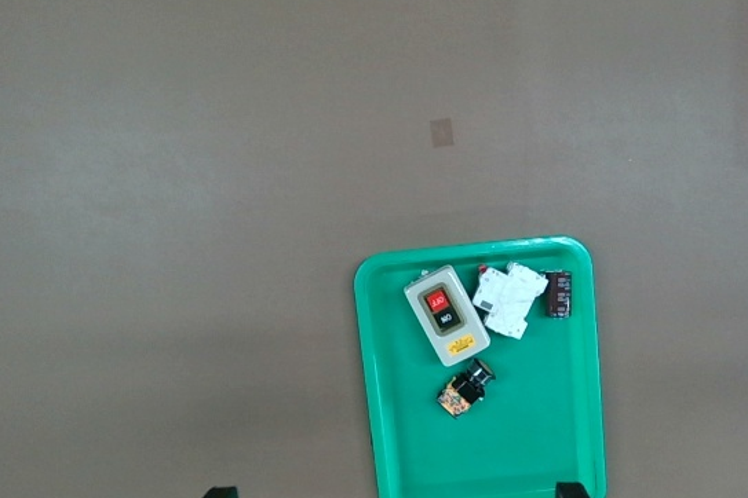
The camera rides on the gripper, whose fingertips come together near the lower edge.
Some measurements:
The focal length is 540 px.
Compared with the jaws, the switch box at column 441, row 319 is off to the right.
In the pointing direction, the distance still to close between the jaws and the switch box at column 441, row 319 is 405 mm.
